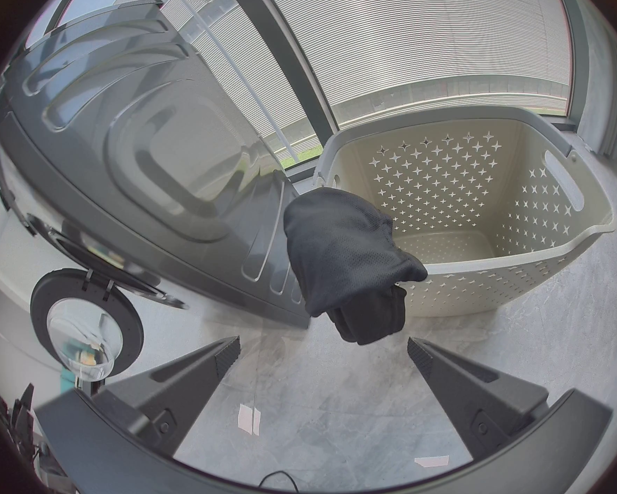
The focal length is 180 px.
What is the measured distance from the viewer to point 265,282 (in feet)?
1.15

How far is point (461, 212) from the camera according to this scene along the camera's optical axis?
1.149 feet

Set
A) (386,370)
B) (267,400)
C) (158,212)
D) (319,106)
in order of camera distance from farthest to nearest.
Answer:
1. (319,106)
2. (267,400)
3. (386,370)
4. (158,212)

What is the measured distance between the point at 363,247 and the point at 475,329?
41.0 centimetres

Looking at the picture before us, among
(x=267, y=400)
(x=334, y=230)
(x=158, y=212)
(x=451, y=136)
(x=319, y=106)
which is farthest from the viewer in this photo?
(x=319, y=106)

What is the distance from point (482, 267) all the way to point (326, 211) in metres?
0.16

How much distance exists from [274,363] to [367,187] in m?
0.54

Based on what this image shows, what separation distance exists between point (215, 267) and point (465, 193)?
50.4cm

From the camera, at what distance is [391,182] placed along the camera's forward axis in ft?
1.12

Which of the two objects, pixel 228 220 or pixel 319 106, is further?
pixel 319 106

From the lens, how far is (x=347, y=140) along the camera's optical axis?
27.5cm

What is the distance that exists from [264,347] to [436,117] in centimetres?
70.8

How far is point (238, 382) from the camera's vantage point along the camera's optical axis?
49.9 cm

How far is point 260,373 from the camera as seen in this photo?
0.49 metres

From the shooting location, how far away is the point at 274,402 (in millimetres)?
417

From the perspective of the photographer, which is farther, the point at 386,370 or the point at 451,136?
the point at 386,370

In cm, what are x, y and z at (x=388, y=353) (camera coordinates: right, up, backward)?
(18.6, -25.3, -36.5)

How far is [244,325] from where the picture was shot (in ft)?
1.94

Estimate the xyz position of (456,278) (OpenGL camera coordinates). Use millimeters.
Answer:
(169, -37, -168)

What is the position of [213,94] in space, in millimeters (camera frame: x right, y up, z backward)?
(-194, 303, -271)

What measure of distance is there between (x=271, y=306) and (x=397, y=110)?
0.87m

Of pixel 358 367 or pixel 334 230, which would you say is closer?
pixel 334 230

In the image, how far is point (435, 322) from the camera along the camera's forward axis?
1.137ft
